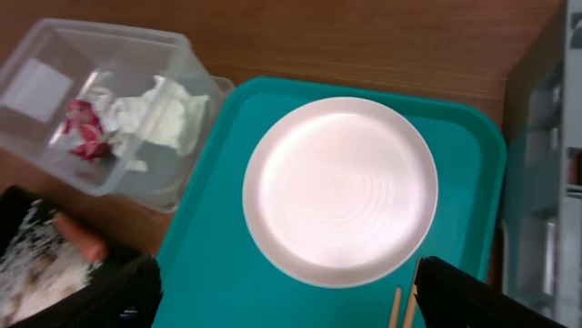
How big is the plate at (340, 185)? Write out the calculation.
Physical size ≈ 18.6 cm
Edge pixels: (243, 192), (437, 192)
Size in pixels = 437 − 243 = 194 px
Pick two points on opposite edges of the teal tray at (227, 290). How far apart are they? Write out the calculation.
Physical size ≈ 30.5 cm
Edge pixels: (184, 198), (491, 238)
Size in pixels = √((491 − 184)² + (238 − 198)²) = 310 px
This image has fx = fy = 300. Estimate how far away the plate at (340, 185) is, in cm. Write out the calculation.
Distance = focal length × physical size ÷ size in pixels = 300 × 18.6 ÷ 194 = 28.8 cm
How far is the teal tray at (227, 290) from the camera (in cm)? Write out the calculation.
Distance = focal length × physical size ÷ size in pixels = 300 × 30.5 ÷ 310 = 29.5 cm
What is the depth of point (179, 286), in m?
0.32
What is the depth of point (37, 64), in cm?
45.4
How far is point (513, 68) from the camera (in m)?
0.27
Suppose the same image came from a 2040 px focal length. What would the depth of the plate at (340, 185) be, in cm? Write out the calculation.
Distance = focal length × physical size ÷ size in pixels = 2040 × 18.6 ÷ 194 = 195.6 cm
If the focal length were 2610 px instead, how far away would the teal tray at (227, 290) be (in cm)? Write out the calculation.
Distance = focal length × physical size ÷ size in pixels = 2610 × 30.5 ÷ 310 = 256.8 cm
